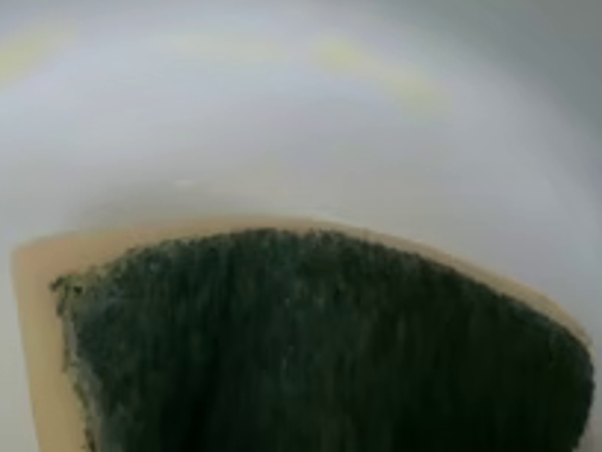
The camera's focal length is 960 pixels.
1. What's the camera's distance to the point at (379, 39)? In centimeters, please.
13.1 centimeters
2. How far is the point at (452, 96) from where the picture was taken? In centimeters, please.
13.2 centimeters
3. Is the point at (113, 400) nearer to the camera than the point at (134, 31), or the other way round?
the point at (113, 400)
